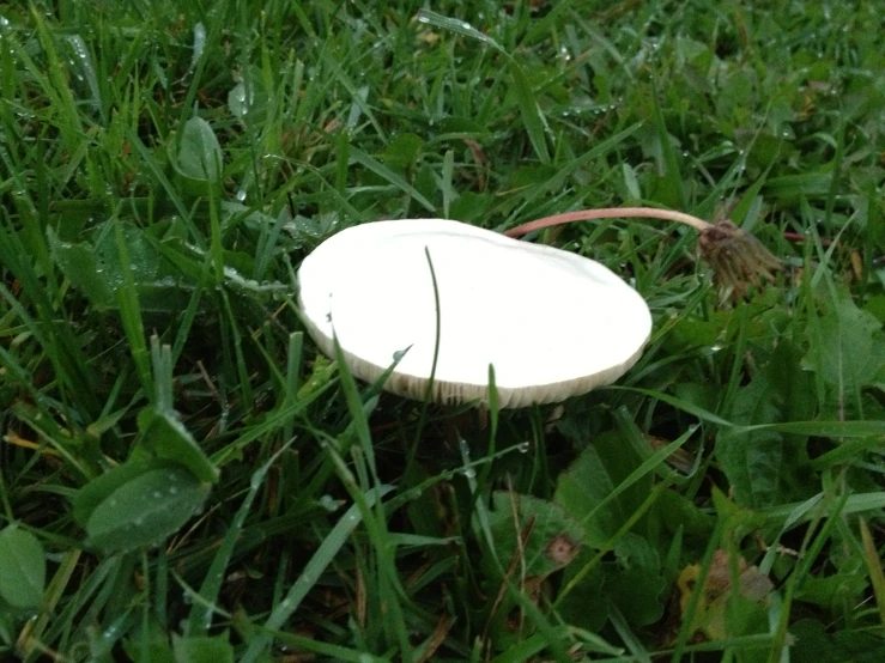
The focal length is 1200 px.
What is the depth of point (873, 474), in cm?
28.7
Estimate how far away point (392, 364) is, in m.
0.247
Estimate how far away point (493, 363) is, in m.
0.253
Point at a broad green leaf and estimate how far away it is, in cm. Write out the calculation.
Pixel: (768, 448)
Edges: (755, 508), (786, 342)
Size in the image = √((786 - 755)² + (508 - 342)²) = 169 px
Actual size ≈ 3.9 cm
Distance from the camera = focal length × actual size / size in the image = 1200 × 3.9 / 169 = 27.7 cm
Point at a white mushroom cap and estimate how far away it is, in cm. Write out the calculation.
Pixel: (478, 312)
Edges: (301, 286), (646, 339)
Size in the image = √((646 - 301)² + (339 - 286)²) = 349 px
Actual size ≈ 7.8 cm
Distance from the camera = focal length × actual size / size in the image = 1200 × 7.8 / 349 = 26.8 cm
